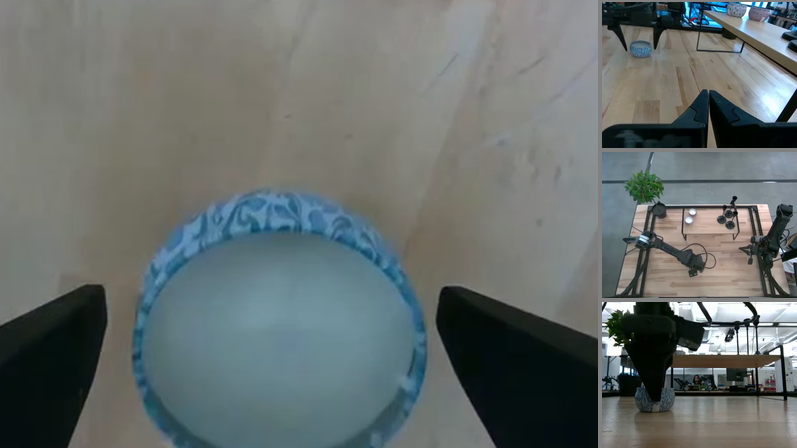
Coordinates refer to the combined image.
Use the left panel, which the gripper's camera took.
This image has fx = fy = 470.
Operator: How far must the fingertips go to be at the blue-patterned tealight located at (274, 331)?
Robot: 1.4 centimetres
